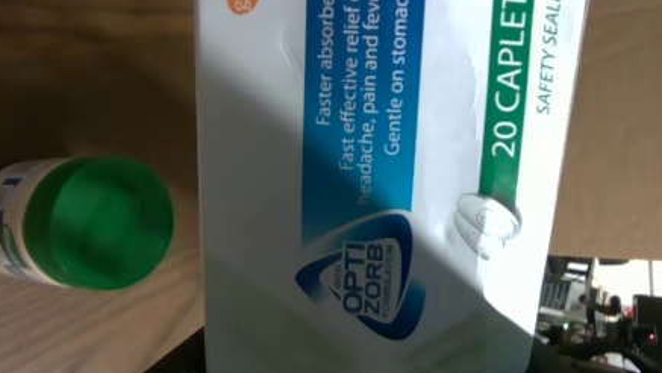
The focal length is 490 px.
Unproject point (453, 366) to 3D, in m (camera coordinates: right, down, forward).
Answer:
(0.019, 0.028, 0.075)

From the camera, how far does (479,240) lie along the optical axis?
0.071 meters

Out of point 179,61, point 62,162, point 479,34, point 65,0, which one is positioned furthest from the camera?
point 179,61

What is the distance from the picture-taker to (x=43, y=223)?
22.3 cm

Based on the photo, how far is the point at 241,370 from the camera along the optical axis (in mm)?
78

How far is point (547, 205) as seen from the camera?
0.227ft

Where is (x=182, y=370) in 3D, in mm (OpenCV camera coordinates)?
(-23, 29, 78)

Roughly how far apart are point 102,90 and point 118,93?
11 millimetres

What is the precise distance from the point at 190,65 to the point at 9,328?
211mm

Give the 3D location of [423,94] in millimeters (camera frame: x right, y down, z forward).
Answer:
(13, -13, 67)

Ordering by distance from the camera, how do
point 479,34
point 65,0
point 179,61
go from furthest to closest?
point 179,61 → point 65,0 → point 479,34

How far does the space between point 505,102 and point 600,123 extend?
2.625ft

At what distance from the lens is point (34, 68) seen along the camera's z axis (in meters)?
0.291

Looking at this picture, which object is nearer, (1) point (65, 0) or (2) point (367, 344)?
(2) point (367, 344)

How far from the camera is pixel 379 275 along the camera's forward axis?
0.073 metres

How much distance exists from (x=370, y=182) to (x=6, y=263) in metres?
0.248

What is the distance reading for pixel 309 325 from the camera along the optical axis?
75 mm

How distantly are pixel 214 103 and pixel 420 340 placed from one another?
0.046 metres

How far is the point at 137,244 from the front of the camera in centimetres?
25.4

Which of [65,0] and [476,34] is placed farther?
[65,0]

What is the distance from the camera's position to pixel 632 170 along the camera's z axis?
2.457 feet

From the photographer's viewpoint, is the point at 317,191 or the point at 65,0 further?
the point at 65,0
